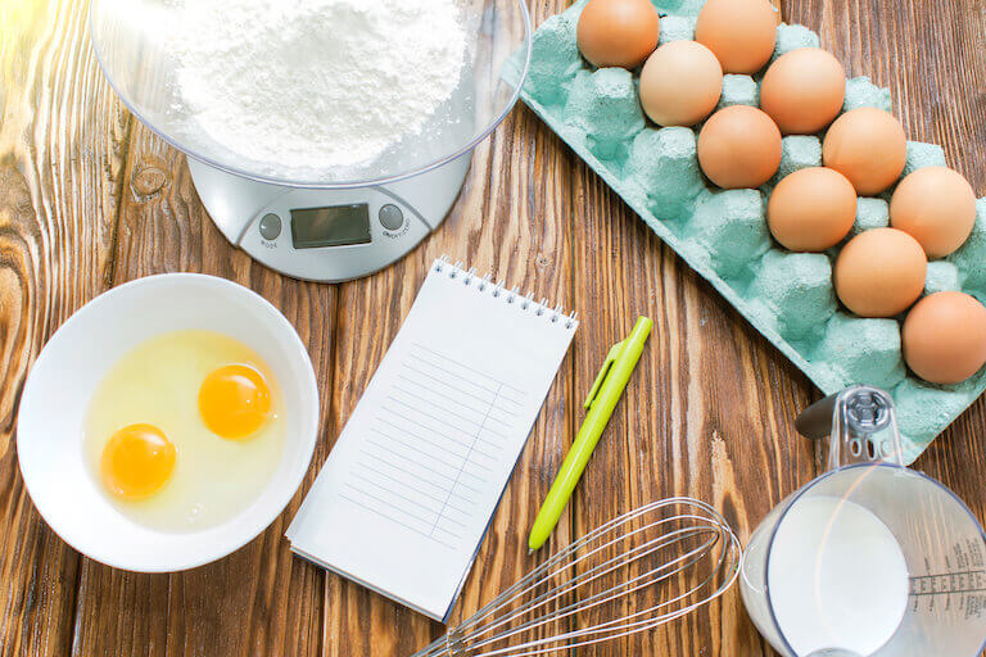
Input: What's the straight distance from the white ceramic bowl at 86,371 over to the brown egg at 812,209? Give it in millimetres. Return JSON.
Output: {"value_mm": 376}
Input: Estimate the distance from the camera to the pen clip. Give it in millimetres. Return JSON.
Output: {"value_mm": 547}
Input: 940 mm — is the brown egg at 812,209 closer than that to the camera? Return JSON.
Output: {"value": true}
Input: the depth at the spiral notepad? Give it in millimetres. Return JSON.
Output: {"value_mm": 537}
